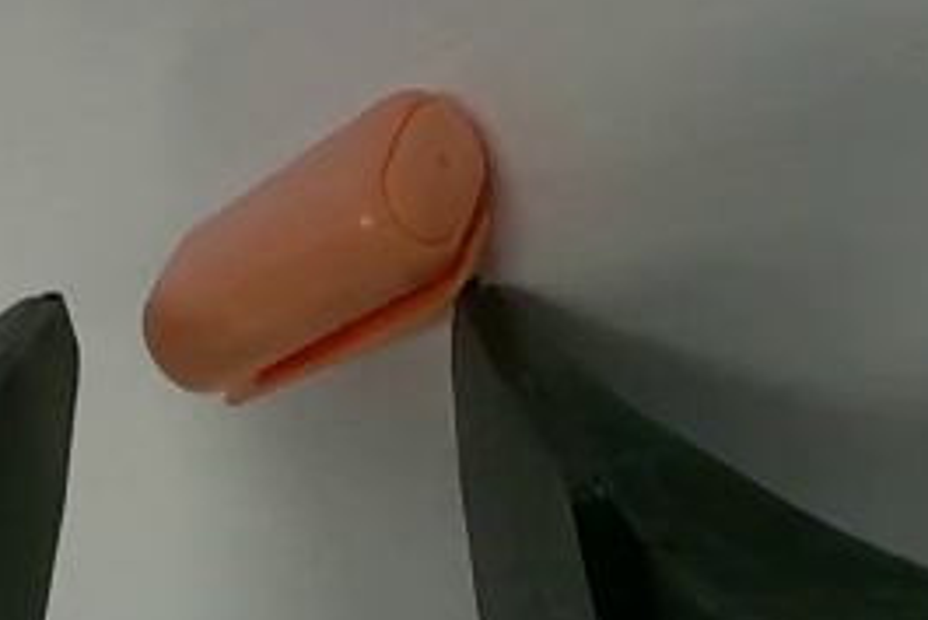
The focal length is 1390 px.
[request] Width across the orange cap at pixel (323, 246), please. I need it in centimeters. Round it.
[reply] About 2 cm.
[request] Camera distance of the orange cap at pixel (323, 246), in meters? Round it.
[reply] About 0.14 m.
